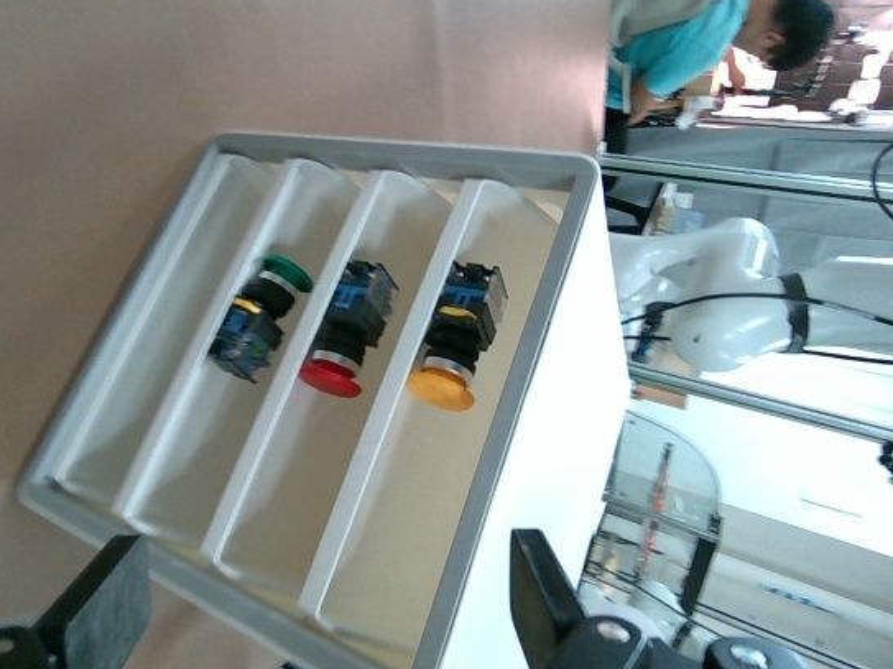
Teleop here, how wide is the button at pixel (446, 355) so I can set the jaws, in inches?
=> Somewhere near 1.4 in.
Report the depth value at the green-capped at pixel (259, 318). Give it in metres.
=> Close to 0.390 m.
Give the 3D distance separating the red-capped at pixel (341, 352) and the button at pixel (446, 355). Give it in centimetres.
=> They're about 6.1 cm apart.
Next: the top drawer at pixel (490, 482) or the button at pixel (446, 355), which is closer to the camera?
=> The top drawer is in front.
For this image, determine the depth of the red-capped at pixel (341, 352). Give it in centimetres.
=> It's about 35.9 cm away.
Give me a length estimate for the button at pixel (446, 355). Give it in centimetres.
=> I'd guess 8.4 cm.
